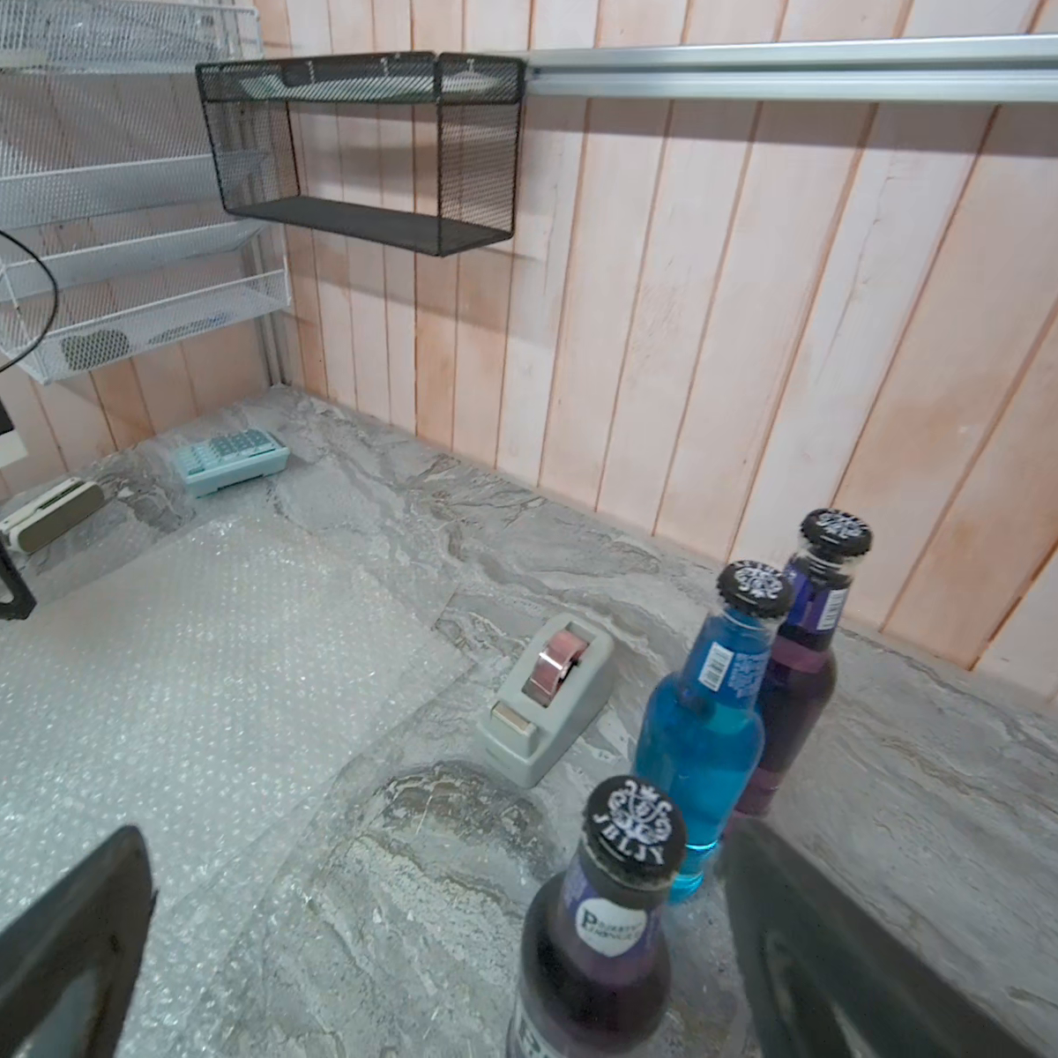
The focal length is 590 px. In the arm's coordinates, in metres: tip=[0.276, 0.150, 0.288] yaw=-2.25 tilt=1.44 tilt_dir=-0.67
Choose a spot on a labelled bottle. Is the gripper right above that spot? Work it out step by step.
Labelled bottle: pixel (592, 945)
Going straight down, the gripper lands: below the picture
Offset right in the picture ~ 0.042 m
Offset up in the picture ~ 0.034 m
Picture right, in the arm's axes = (cos(yaw), sin(yaw)) = (cos(-2.25), sin(-2.25)) = (-0.628, -0.778)
Picture up, in the arm's axes = (-sin(yaw), cos(yaw)) = (0.778, -0.628)
Move = offset right * picture right + offset up * picture up = 0.042 * (-0.628, -0.778) + 0.034 * (0.778, -0.628) = (0.000, -0.054) m
Target = tip + move = (0.276, 0.150) + (0.000, -0.054) = (0.276, 0.096) m
Distance to move = sqrt(0.000**2 + (-0.054)**2) = 0.054 m
Lined up (within 0.02 m)? 0.054 >= 0.02, so no
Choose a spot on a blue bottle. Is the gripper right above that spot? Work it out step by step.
Blue bottle: pixel (698, 743)
Going straight down, the gripper lands: below the picture
Offset right in the picture ~ 0.114 m
Offset up in the picture ~ 0.128 m
Picture right, in the arm's axes = (cos(yaw), sin(yaw)) = (cos(-2.25), sin(-2.25)) = (-0.628, -0.778)
Picture up, in the arm's axes = (-sin(yaw), cos(yaw)) = (0.778, -0.628)
Move = offset right * picture right + offset up * picture up = 0.114 * (-0.628, -0.778) + 0.128 * (0.778, -0.628) = (0.028, -0.169) m
Target = tip + move = (0.276, 0.150) + (0.028, -0.169) = (0.304, -0.019) m
Distance to move = sqrt(0.028**2 + (-0.169)**2) = 0.171 m
Lined up (within 0.02 m)? 0.171 >= 0.02, so no
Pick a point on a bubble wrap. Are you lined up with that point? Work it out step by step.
Bubble wrap: pixel (181, 699)
Going straight down, the gripper lands: below the picture
Offset right in the picture ~ -0.221 m
Offset up in the picture ~ 0.265 m
Picture right, in the arm's axes = (cos(yaw), sin(yaw)) = (cos(-2.25), sin(-2.25)) = (-0.628, -0.778)
Picture up, in the arm's axes = (-sin(yaw), cos(yaw)) = (0.778, -0.628)
Move = offset right * picture right + offset up * picture up = -0.221 * (-0.628, -0.778) + 0.265 * (0.778, -0.628) = (0.345, 0.006) m
Target = tip + move = (0.276, 0.150) + (0.345, 0.006) = (0.621, 0.156) m
Distance to move = sqrt(0.345**2 + 0.006**2) = 0.345 m
Lined up (within 0.02 m)? 0.345 >= 0.02, so no
